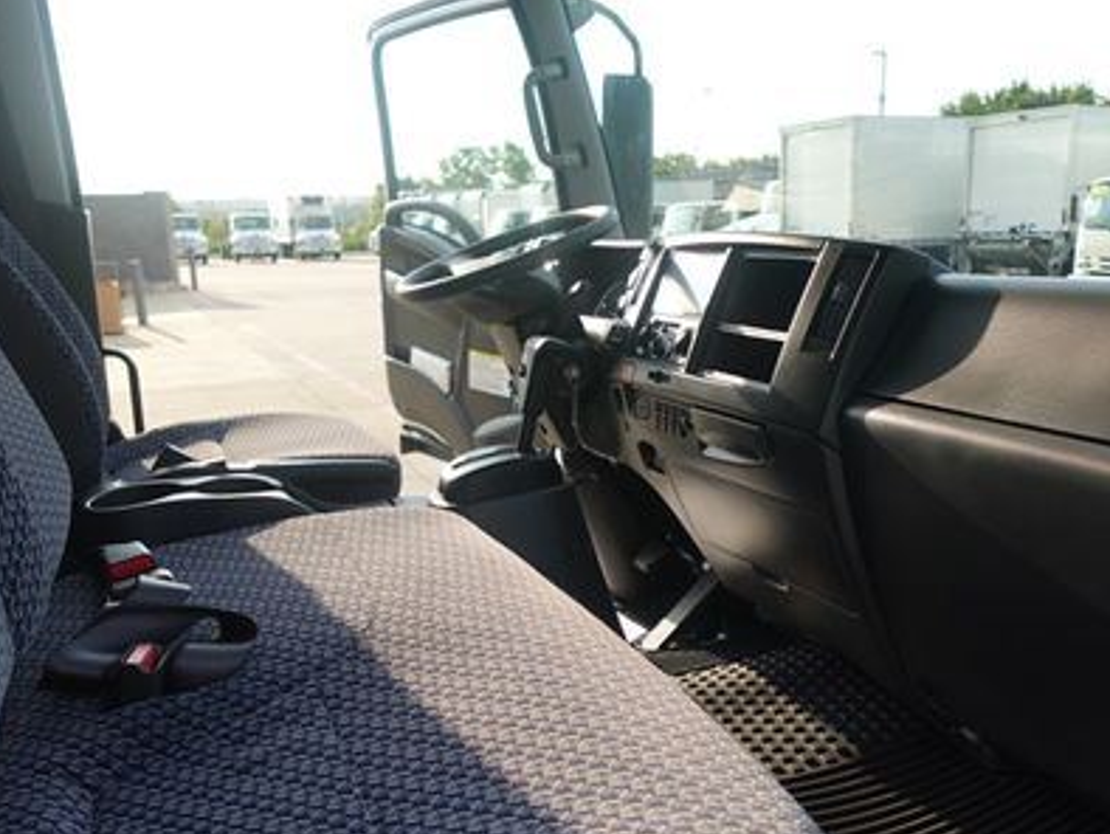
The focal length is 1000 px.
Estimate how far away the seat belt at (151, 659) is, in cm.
97.7
